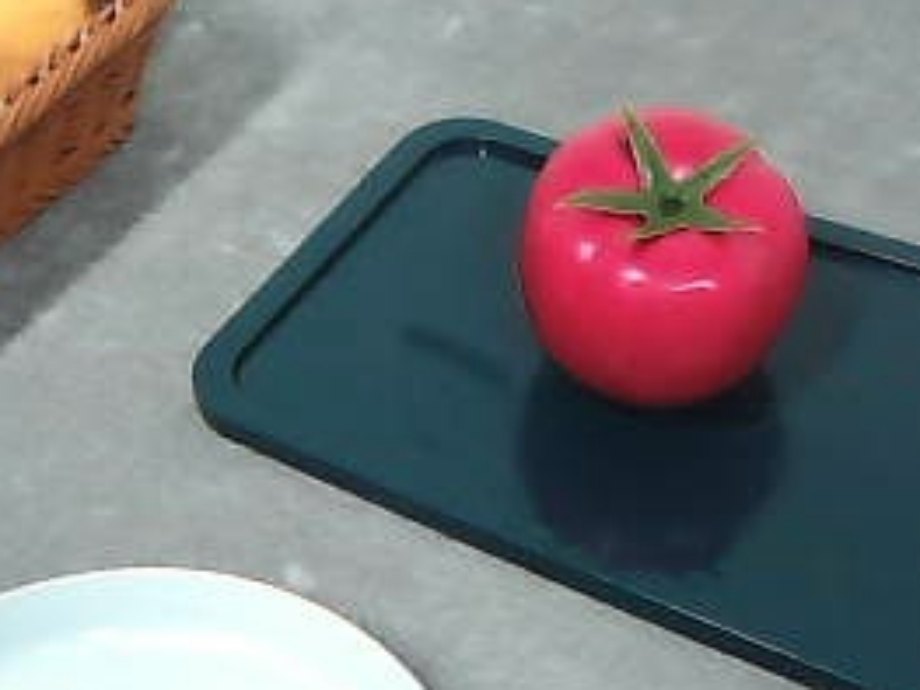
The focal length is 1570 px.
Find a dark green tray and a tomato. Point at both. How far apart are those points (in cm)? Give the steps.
Dark green tray: pixel (918, 516), depth ≈ 42.5 cm
Tomato: pixel (662, 243), depth ≈ 41.6 cm
Offset across the image ≈ 10.1 cm
Depth offset = 42.5 - 41.6 = 0.9 cm
Total distance = sqrt(offset across the image^2 + depth offset^2) = sqrt(10.1^2 + 0.9^2) = 10.1 cm
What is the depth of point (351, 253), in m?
0.52
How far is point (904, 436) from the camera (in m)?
0.44
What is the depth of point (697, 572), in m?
0.42
